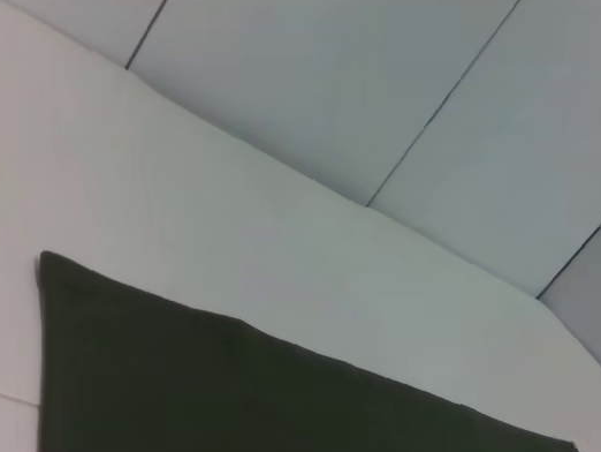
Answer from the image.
Tell me whether the point at x=31, y=130 is closer to the camera than the point at x=441, y=249. Return a boolean.
true
I want to know how far the point at x=485, y=370 is from the camera.
736 mm
Could you figure out which of the point at x=507, y=308 and the point at x=241, y=328 is farther away?
the point at x=507, y=308
If I drew a straight line from the point at x=599, y=341 to the point at x=31, y=130, how long would it be?
874 mm
